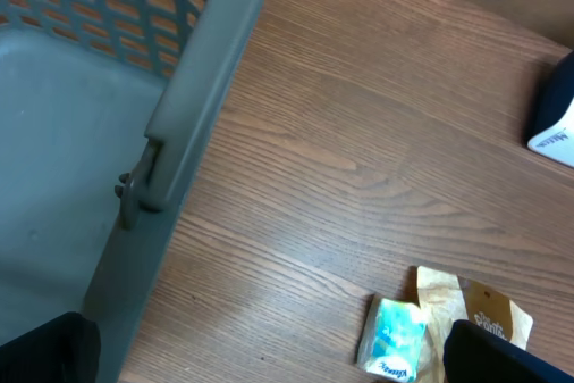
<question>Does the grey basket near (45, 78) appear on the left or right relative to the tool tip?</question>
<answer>Going by the photo, left.</answer>
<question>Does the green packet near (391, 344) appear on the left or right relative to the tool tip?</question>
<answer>Going by the photo, right.</answer>
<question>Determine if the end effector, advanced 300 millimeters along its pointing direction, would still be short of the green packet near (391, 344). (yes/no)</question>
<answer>No.</answer>
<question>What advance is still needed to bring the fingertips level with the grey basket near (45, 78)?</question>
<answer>32.6 centimeters from the fingertips.</answer>
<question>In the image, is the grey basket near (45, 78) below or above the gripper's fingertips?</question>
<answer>In the image, the grey basket near (45, 78) is above the gripper's fingertips.</answer>
